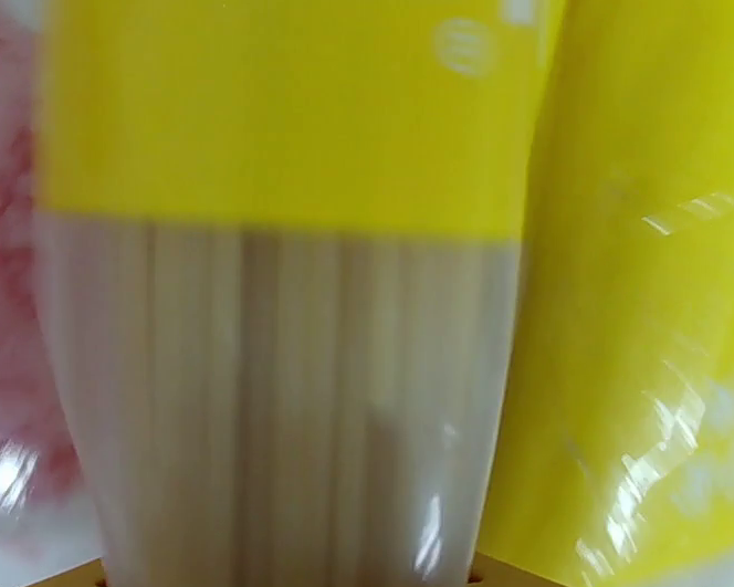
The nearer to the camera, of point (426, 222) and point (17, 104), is point (426, 222).
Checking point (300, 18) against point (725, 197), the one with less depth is point (300, 18).
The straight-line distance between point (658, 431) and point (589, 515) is 1.6cm.
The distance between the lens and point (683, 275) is 10.0cm.
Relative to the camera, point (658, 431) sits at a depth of 10.5cm.
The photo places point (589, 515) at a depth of 10.7cm.
